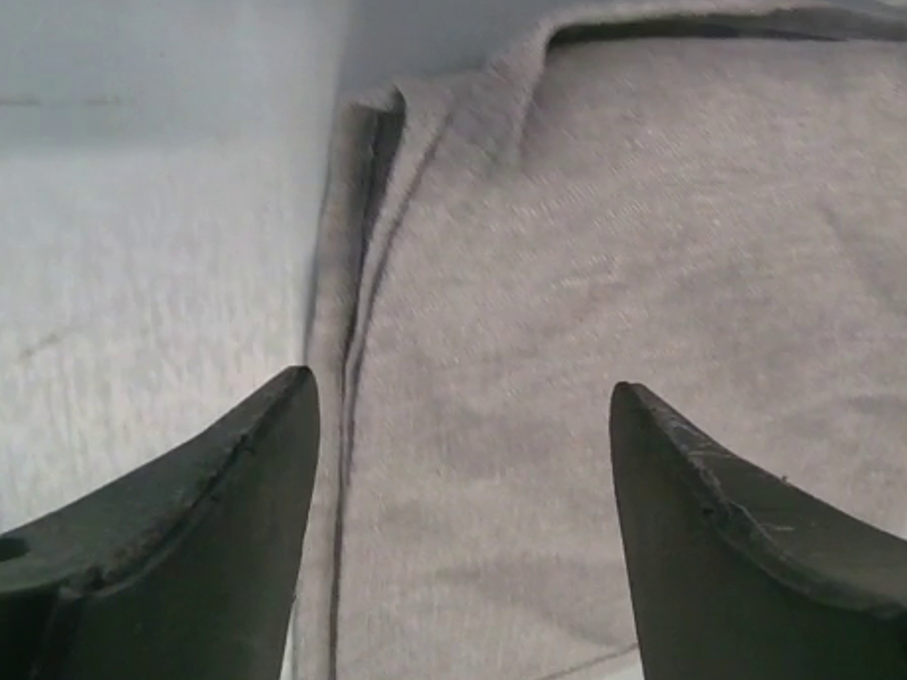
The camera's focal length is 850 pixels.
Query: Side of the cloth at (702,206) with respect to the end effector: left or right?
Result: right
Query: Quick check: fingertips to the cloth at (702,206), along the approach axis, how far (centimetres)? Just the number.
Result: 9.7
